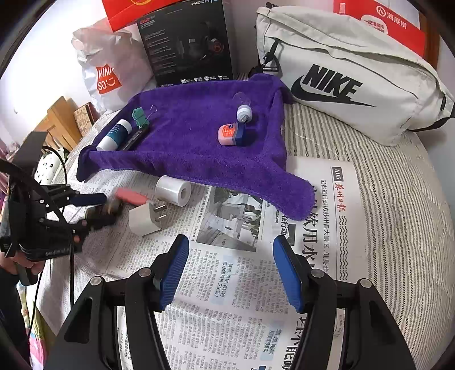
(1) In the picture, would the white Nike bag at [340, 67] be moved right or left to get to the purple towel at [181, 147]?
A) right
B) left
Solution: B) left
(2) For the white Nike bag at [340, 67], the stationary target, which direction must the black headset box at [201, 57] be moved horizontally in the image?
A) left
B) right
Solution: B) right
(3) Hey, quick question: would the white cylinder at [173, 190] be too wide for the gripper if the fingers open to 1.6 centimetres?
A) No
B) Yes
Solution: B) Yes
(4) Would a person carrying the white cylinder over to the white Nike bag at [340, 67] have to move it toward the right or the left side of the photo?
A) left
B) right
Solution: B) right
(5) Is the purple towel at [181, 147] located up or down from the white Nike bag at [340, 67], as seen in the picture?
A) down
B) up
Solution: A) down
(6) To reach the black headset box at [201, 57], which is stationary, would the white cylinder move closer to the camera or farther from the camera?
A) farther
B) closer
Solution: A) farther
